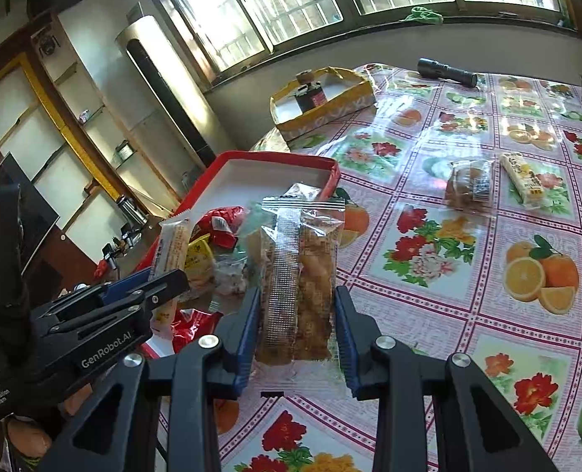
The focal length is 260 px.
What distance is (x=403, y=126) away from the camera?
35.3 centimetres

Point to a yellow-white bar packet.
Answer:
[523,178]

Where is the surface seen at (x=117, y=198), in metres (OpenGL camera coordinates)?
(-1.331, 0.283, -1.634)

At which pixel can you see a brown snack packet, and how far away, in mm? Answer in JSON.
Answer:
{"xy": [469, 183], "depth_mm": 217}

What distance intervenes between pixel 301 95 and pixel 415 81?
0.895ft

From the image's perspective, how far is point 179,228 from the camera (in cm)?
19.1

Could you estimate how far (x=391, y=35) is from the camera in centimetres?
88.9

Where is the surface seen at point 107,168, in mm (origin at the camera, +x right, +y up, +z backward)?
(-1402, 509, -1548)

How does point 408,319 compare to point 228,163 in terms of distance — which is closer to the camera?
point 408,319

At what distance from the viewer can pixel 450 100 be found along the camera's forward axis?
373mm

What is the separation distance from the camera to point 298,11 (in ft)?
3.901

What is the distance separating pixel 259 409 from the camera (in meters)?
0.187

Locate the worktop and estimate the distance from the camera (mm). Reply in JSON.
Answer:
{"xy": [444, 272], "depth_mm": 200}

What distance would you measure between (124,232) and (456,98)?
1990 millimetres

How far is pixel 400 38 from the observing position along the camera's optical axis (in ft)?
2.887

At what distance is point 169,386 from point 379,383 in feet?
0.210

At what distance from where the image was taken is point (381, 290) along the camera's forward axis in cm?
22.0

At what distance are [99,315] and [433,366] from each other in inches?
6.16

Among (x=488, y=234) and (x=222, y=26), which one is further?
(x=222, y=26)

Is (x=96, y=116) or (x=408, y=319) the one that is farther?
(x=96, y=116)
